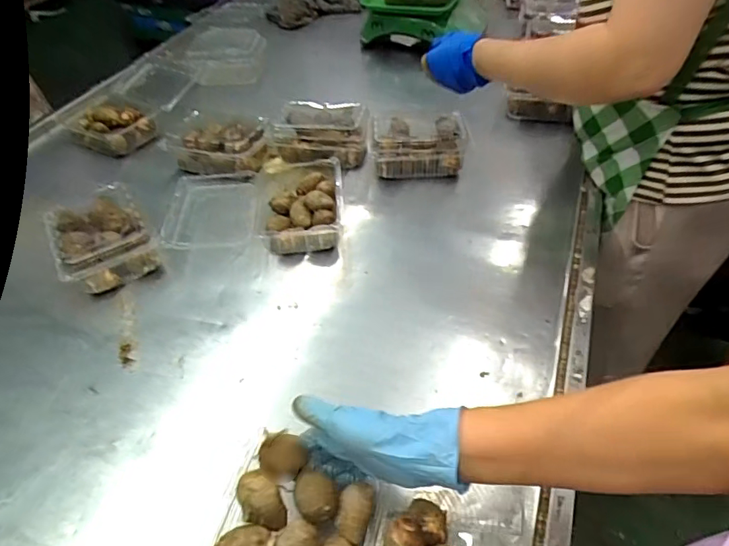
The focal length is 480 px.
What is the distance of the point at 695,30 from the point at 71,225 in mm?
801

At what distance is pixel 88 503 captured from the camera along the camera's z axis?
48.0 centimetres

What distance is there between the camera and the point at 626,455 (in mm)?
332

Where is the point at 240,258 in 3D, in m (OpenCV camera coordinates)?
(-0.187, -0.022, 0.727)

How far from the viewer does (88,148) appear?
0.912 meters

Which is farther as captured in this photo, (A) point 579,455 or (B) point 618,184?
(B) point 618,184

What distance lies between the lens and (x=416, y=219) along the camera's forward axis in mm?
753

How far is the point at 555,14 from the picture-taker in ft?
3.646

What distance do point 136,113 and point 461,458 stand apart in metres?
0.881

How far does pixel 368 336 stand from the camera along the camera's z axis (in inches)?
24.08

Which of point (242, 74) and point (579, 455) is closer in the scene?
point (579, 455)

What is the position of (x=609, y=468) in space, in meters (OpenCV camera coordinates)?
(0.171, 0.137, 0.337)

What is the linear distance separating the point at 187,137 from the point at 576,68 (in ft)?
2.024

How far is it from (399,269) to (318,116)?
1.222 ft

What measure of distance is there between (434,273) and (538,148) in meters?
0.384

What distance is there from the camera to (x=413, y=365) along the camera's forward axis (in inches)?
22.92

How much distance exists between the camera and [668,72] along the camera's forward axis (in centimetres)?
50.7

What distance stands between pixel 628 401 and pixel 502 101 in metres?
0.732

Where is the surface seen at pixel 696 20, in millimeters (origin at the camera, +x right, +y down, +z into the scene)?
(335, -254, 486)

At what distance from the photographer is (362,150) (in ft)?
2.713

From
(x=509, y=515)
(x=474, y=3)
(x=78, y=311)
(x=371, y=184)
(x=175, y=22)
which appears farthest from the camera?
(x=175, y=22)

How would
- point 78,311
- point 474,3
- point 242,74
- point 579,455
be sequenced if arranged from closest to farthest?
point 579,455, point 78,311, point 242,74, point 474,3

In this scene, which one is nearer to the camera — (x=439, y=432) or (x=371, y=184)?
(x=439, y=432)
